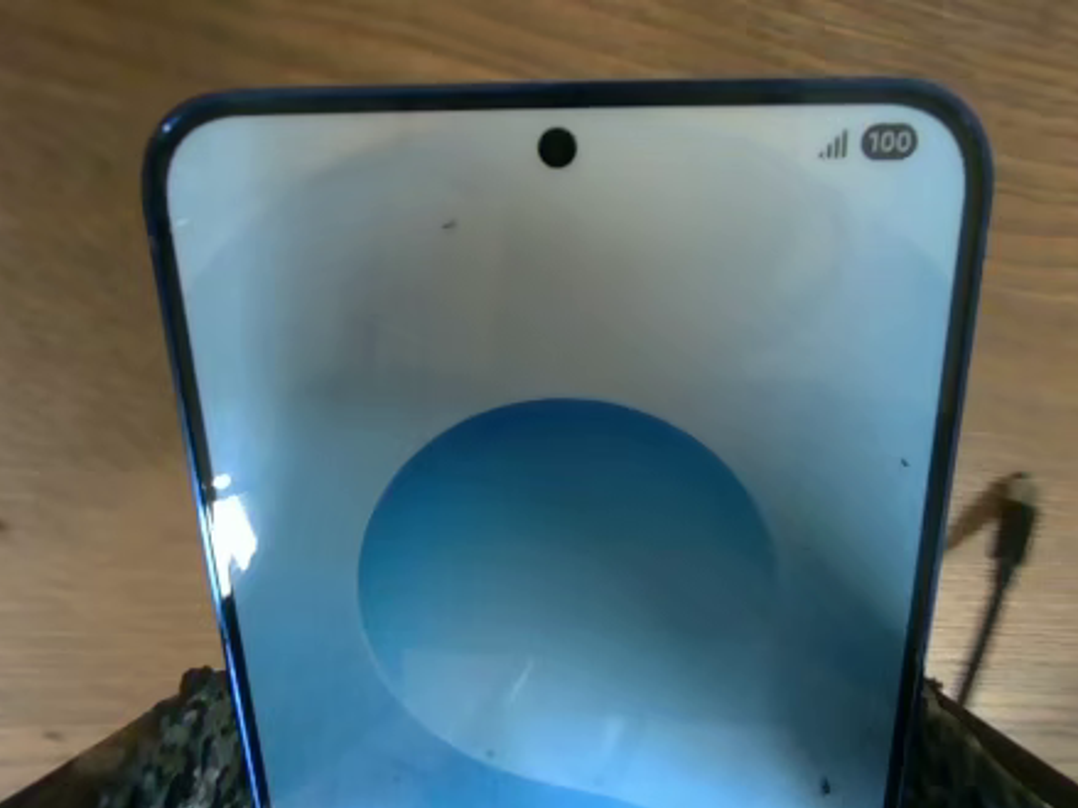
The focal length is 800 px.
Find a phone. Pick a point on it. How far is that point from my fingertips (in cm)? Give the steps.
Where the fingertips would meet: at (582, 726), depth ~ 9.5 cm
Phone: at (570, 310), depth ~ 7.1 cm
Forward = object depth - fingertip depth = 7.1 - 9.5 = -2.4 cm
Right of the fingertips ~ -0.1 cm
Down from the fingertips ~ -4.5 cm
Distance = sqrt(forward**2 + right**2 + down**2) = sqrt((-2.4)**2 + (-0.1)**2 + (-4.5)**2) = 5.1 cm
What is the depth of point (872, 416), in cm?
7.3
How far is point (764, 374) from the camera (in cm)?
7.2
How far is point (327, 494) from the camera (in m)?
0.08
